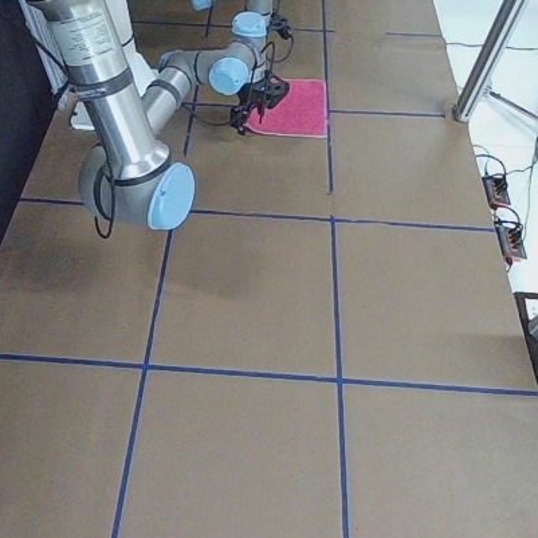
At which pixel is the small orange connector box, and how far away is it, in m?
(495, 185), 1.380 m
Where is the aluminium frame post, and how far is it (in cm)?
(523, 2), 112.3 cm
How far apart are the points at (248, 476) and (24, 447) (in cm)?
42.7
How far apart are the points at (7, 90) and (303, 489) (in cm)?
123.0
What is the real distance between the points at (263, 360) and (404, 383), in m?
0.290
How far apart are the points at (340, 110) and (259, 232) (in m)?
0.505
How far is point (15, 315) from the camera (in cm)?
108.6
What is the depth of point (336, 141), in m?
1.390
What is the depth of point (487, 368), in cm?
101.8
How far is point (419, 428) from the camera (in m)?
0.952
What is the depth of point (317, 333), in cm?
106.3
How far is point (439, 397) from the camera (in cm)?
98.5
